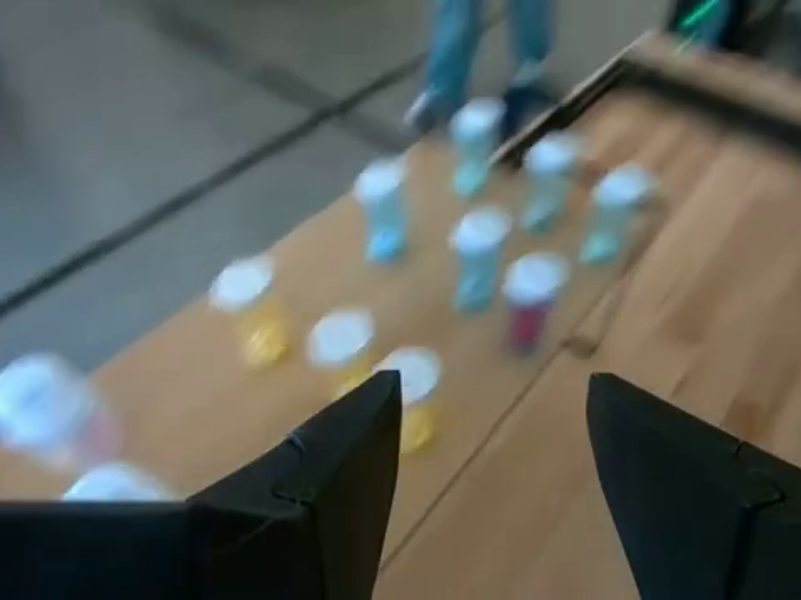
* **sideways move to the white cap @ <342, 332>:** left: 6.3 cm
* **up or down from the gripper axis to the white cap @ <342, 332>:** down
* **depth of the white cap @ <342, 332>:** 25.1 cm
